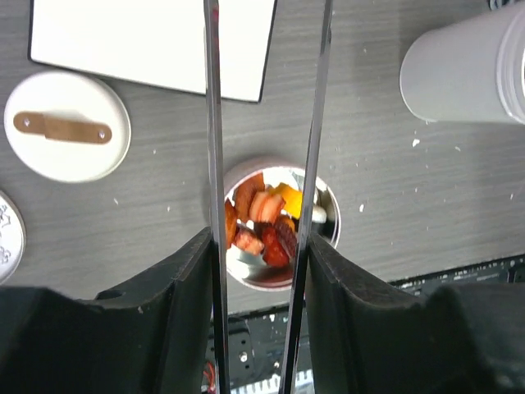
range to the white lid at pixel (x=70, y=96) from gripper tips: 255 millimeters
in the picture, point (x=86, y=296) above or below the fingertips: below
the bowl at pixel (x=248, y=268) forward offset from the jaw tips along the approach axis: 98 millimeters
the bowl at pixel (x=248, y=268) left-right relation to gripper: left
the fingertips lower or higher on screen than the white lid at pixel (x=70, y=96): lower
